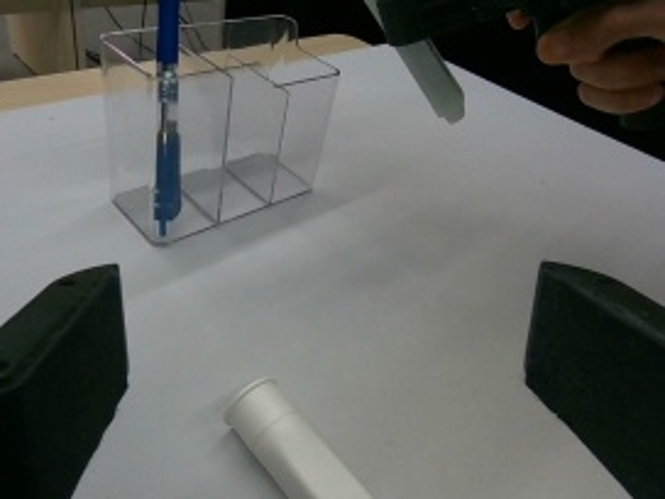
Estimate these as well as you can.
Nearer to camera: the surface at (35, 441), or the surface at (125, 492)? the surface at (35, 441)
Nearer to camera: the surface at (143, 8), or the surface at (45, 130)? the surface at (45, 130)
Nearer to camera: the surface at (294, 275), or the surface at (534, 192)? the surface at (294, 275)
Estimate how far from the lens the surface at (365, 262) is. 324 millimeters
